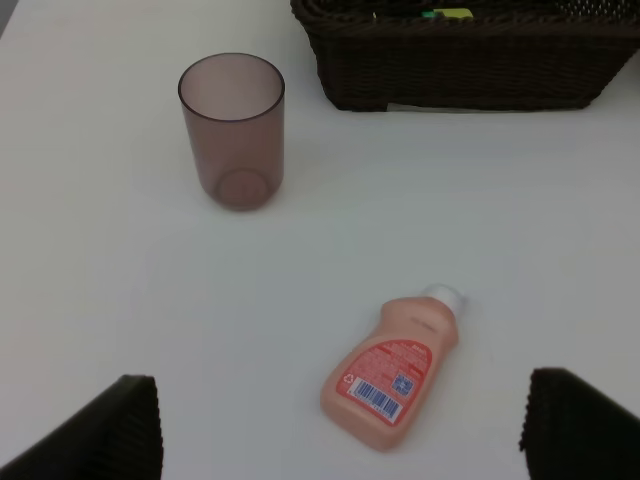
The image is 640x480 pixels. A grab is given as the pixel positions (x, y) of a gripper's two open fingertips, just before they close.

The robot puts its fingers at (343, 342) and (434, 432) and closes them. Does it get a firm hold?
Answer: Yes

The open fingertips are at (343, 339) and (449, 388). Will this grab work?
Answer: Yes

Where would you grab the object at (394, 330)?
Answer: [[353, 331], [450, 391]]

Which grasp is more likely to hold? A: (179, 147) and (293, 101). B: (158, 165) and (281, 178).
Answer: A

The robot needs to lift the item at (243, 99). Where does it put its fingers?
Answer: [[169, 122], [300, 114]]

